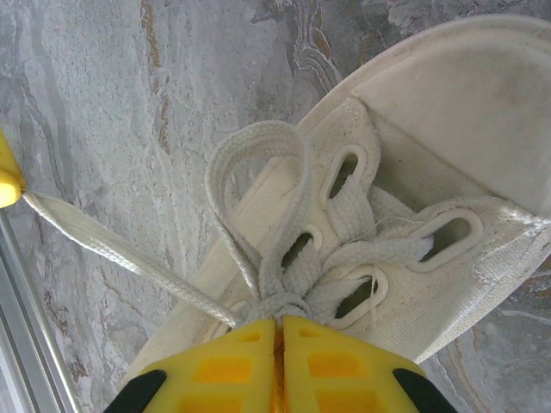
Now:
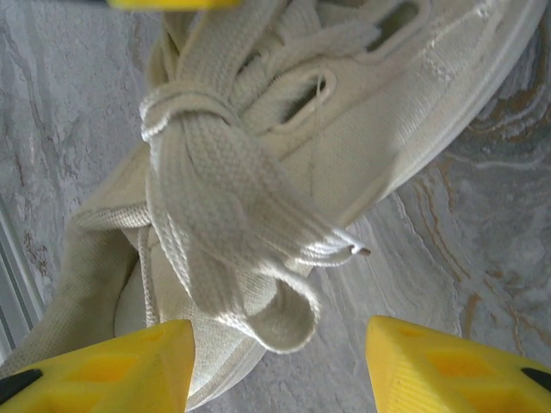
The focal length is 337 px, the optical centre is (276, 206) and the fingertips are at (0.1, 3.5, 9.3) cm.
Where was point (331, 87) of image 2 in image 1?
[383, 292]
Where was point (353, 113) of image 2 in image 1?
[403, 318]
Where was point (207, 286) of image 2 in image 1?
out of view
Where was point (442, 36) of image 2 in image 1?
[492, 253]
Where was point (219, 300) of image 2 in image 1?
out of view
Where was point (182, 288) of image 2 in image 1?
out of view
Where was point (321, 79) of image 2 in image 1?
[375, 280]
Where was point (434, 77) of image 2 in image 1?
[480, 285]
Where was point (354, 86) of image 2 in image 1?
[405, 295]
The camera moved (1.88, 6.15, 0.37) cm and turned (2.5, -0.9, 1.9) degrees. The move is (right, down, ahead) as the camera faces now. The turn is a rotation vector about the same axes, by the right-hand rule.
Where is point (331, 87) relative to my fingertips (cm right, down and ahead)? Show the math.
In image 1: (383, 292)
Lens distortion: small
Without the rotation = (383, 292) rotated by (-2.5, 0.9, -1.9) degrees = (393, 305)
Parallax in y = 305 - 87 = 218 px
Pixels from centre = 305 - 206 = 99 px
Depth = (focal length * move down - pixels from centre * move ahead) / parallax = (337 * 6.15 - 99 * 0.37) / 218 = (2072.55 - 36.63) / 218 = 2035.92 / 218 = 9.3 cm
Right of the camera = (x - centre x) * depth / focal length = (331 - 276) * 9.3 / 337 = 1.5 cm
Down from the camera = (y - centre y) * depth / focal length = (87 - 206) * 9.3 / 337 = -3.3 cm
Offset = (right, down, depth) - fingertips = (1.5, -3.3, 9.3) - (0.1, 3.5, 9.3) = (1.4, -6.8, 0.0) cm
Between the fingers? no
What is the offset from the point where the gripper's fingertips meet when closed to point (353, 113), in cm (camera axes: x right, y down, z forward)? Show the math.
In image 1: (403, 318)
Lens distortion: small
Without the rotation = (403, 318) rotated by (-2.5, 0.9, -1.9) degrees = (415, 331)
Parallax in y = 331 - 113 = 218 px
Pixels from centre = 331 - 206 = 125 px
Depth = (focal length * move down - pixels from centre * move ahead) / parallax = (337 * 6.15 - 125 * 0.37) / 218 = (2072.55 - 46.25) / 218 = 2026.3 / 218 = 9.3 cm
Right of the camera = (x - centre x) * depth / focal length = (353 - 276) * 9.3 / 337 = 2.1 cm
Down from the camera = (y - centre y) * depth / focal length = (113 - 206) * 9.3 / 337 = -2.6 cm
Offset = (right, down, depth) - fingertips = (2.1, -2.6, 9.3) - (0.1, 3.5, 9.3) = (2.0, -6.1, 0.0) cm
Between the fingers? no
